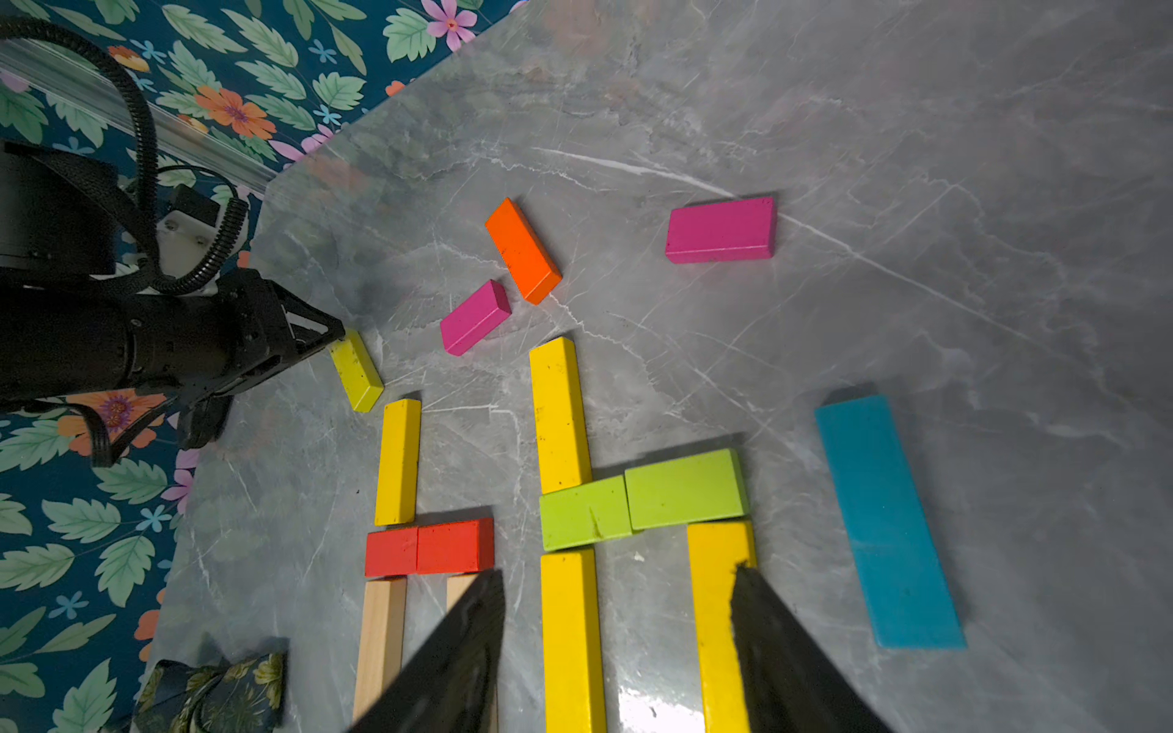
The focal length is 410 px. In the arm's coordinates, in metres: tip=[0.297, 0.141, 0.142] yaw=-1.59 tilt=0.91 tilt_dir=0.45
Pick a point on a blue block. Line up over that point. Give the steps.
Blue block: at (902, 578)
Where the gripper would land: (733, 550)
Offset right in the picture ≈ 0.064 m
Offset up in the picture ≈ -0.007 m
Picture right, in the arm's axes = (cos(yaw), sin(yaw)) = (cos(-1.59), sin(-1.59)) = (-0.019, -1.000)
Picture up, in the arm's axes = (-sin(yaw), cos(yaw)) = (1.000, -0.019)
Move = offset right × picture right + offset up × picture up = 0.064 × (-0.019, -1.000) + (-0.007) × (1.000, -0.019) = (-0.008, -0.064) m
Target = tip + move = (0.297, 0.141) + (-0.008, -0.064) = (0.289, 0.077) m
Distance to move = √((-0.008)² + (-0.064)²) = 0.064 m
Lined up already (within 0.02 m)? 0.064 ≥ 0.02, so no
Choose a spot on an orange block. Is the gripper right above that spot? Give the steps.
Orange block: at (535, 273)
Where the gripper would land: (733, 550)
Offset right in the picture ≈ -0.123 m
Offset up in the picture ≈ 0.167 m
Picture right, in the arm's axes = (cos(yaw), sin(yaw)) = (cos(-1.59), sin(-1.59)) = (-0.019, -1.000)
Picture up, in the arm's axes = (-sin(yaw), cos(yaw)) = (1.000, -0.019)
Move = offset right × picture right + offset up × picture up = -0.123 × (-0.019, -1.000) + 0.167 × (1.000, -0.019) = (0.169, 0.120) m
Target = tip + move = (0.297, 0.141) + (0.169, 0.120) = (0.466, 0.261) m
Distance to move = √(0.169² + 0.120²) = 0.207 m
Lined up (within 0.02 m)? 0.207 ≥ 0.02, so no
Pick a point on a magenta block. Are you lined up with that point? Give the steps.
Magenta block: at (727, 230)
Where the gripper would land: (733, 550)
Offset right in the picture ≈ 0.012 m
Offset up in the picture ≈ 0.155 m
Picture right, in the arm's axes = (cos(yaw), sin(yaw)) = (cos(-1.59), sin(-1.59)) = (-0.019, -1.000)
Picture up, in the arm's axes = (-sin(yaw), cos(yaw)) = (1.000, -0.019)
Move = offset right × picture right + offset up × picture up = 0.012 × (-0.019, -1.000) + 0.155 × (1.000, -0.019) = (0.155, -0.015) m
Target = tip + move = (0.297, 0.141) + (0.155, -0.015) = (0.452, 0.126) m
Distance to move = √(0.155² + (-0.015)²) = 0.156 m
Lined up (within 0.02 m)? 0.156 ≥ 0.02, so no
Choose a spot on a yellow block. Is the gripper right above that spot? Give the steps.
Yellow block: at (564, 589)
Where the gripper would land: (733, 550)
Offset right in the picture ≈ -0.097 m
Offset up in the picture ≈ -0.024 m
Picture right, in the arm's axes = (cos(yaw), sin(yaw)) = (cos(-1.59), sin(-1.59)) = (-0.019, -1.000)
Picture up, in the arm's axes = (-sin(yaw), cos(yaw)) = (1.000, -0.019)
Move = offset right × picture right + offset up × picture up = -0.097 × (-0.019, -1.000) + (-0.024) × (1.000, -0.019) = (-0.022, 0.097) m
Target = tip + move = (0.297, 0.141) + (-0.022, 0.097) = (0.275, 0.238) m
Distance to move = √((-0.022)² + 0.097²) = 0.099 m
Lined up (within 0.02 m)? 0.099 ≥ 0.02, so no
